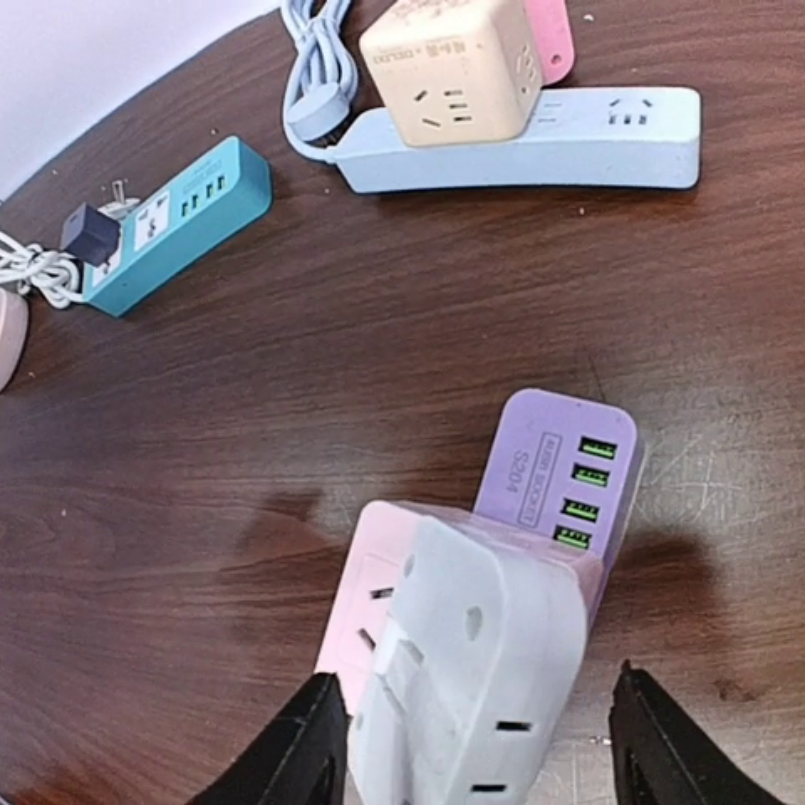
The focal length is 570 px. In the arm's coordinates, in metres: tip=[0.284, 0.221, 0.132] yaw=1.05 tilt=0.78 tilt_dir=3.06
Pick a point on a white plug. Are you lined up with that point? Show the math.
White plug: pixel (470, 673)
Spot straight below the gripper: (478, 703)
Offset right in the image ≈ 0.000 m
Offset up in the image ≈ 0.007 m
Image right, in the arm's axes = (cos(yaw), sin(yaw)) = (cos(1.05), sin(1.05)) = (0.498, 0.867)
Image up, in the arm's axes = (-sin(yaw), cos(yaw)) = (-0.867, 0.498)
Move = offset right × image right + offset up × image up = 0.000 × (0.498, 0.867) + 0.007 × (-0.867, 0.498) = (-0.006, 0.003) m
New position = tip + move = (0.284, 0.221) + (-0.006, 0.003) = (0.278, 0.224) m
Distance to move = √((-0.006)² + 0.003²) = 0.007 m
Lined up (within 0.02 m)? 0.007 < 0.02, so yes
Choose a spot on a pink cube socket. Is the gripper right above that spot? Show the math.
Pink cube socket: pixel (364, 587)
Spot straight below the gripper: (478, 703)
Offset right in the image ≈ -0.045 m
Offset up in the image ≈ 0.019 m
Image right, in the arm's axes = (cos(yaw), sin(yaw)) = (cos(1.05), sin(1.05)) = (0.498, 0.867)
Image up, in the arm's axes = (-sin(yaw), cos(yaw)) = (-0.867, 0.498)
Move = offset right × image right + offset up × image up = -0.045 × (0.498, 0.867) + 0.019 × (-0.867, 0.498) = (-0.039, -0.030) m
New position = tip + move = (0.284, 0.221) + (-0.039, -0.030) = (0.245, 0.191) m
Distance to move = √((-0.039)² + (-0.030)²) = 0.049 m
Lined up (within 0.02 m)? 0.049 ≥ 0.02, so no
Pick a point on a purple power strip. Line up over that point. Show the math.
Purple power strip: pixel (571, 462)
Spot straight below the gripper: (478, 703)
Offset right in the image ≈ -0.004 m
Offset up in the image ≈ 0.059 m
Image right, in the arm's axes = (cos(yaw), sin(yaw)) = (cos(1.05), sin(1.05)) = (0.498, 0.867)
Image up, in the arm's axes = (-sin(yaw), cos(yaw)) = (-0.867, 0.498)
Move = offset right × image right + offset up × image up = -0.004 × (0.498, 0.867) + 0.059 × (-0.867, 0.498) = (-0.053, 0.026) m
New position = tip + move = (0.284, 0.221) + (-0.053, 0.026) = (0.231, 0.247) m
Distance to move = √((-0.053)² + 0.026²) = 0.059 m
Lined up before the move (within 0.02 m)? 0.059 ≥ 0.02, so no
